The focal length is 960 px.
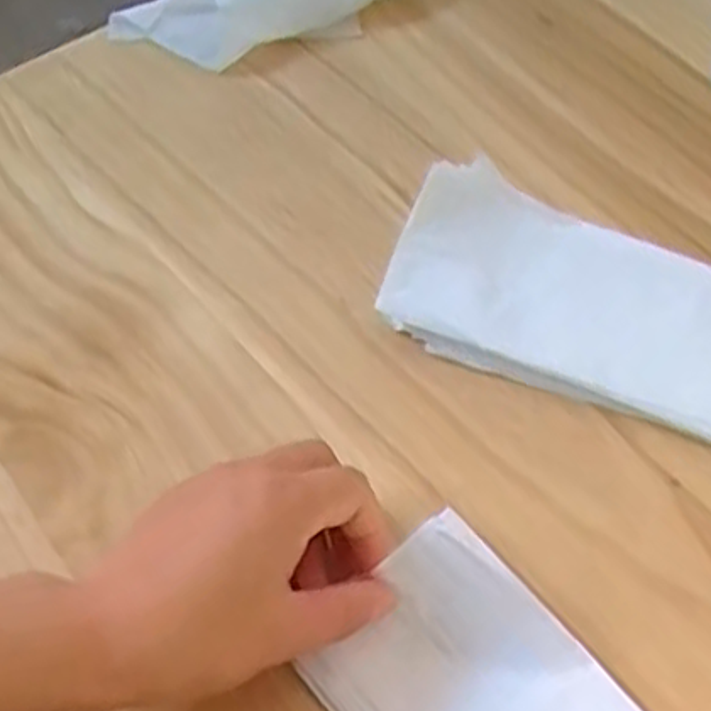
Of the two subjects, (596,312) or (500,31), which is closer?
(596,312)

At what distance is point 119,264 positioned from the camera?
1.465 feet

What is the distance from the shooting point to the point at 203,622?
0.303m

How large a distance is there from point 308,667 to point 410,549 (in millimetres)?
56

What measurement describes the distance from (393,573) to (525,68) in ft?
1.068

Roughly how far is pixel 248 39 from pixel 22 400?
0.828 feet

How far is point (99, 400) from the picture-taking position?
0.414 metres

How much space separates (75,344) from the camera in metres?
0.420

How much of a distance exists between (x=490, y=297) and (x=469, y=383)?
4.2 cm

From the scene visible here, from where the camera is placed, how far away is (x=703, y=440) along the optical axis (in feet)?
1.421

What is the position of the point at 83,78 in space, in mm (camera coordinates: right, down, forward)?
(-143, -145, 496)

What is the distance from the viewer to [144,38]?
0.536 meters

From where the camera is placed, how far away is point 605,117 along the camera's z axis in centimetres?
54.3

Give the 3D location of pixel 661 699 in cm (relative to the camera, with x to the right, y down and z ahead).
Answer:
(11.7, 13.2, 38.2)

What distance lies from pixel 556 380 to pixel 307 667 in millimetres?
174

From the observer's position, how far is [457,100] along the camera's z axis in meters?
0.543

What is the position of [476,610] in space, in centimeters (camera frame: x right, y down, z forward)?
(4.5, 9.6, 37.0)

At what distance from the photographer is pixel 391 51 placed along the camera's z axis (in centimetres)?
55.6

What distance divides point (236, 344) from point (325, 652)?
0.463 feet

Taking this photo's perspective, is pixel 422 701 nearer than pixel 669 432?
Yes

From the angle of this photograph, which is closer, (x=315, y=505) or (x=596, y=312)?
(x=315, y=505)

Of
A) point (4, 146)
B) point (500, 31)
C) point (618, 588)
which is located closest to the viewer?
point (618, 588)

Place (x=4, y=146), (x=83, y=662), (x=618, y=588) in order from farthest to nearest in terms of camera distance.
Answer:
(x=4, y=146) > (x=618, y=588) > (x=83, y=662)
